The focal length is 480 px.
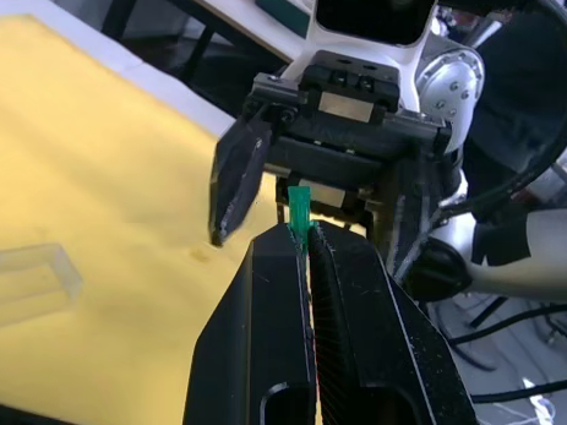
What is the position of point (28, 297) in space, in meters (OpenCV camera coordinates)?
(-0.151, 0.050, 0.276)

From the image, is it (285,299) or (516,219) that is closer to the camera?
(285,299)

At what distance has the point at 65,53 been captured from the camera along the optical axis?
1.798ft

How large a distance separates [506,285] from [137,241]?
0.909ft

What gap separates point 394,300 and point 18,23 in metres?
0.613

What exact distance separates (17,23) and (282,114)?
50.3 centimetres

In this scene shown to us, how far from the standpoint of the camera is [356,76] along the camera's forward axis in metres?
0.179

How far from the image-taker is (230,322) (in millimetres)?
67

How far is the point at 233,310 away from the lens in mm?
69

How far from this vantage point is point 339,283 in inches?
2.80

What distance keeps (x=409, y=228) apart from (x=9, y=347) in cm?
22.2

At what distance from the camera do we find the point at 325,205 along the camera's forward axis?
0.656 feet

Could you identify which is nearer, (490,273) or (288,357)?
(288,357)

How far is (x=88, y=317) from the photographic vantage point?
0.957 feet

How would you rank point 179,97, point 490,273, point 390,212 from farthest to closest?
point 179,97
point 490,273
point 390,212

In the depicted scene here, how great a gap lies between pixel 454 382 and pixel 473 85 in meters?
0.259

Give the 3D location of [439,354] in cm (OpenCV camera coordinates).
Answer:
(2.0, 1.8, 6.4)

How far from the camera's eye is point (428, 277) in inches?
14.52

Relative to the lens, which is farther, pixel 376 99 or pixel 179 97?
pixel 179 97

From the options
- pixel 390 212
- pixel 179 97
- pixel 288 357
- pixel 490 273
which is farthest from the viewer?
pixel 179 97

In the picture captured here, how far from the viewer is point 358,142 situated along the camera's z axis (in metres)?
0.181

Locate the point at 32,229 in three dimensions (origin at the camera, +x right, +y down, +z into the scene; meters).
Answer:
(-0.171, 0.012, 0.316)
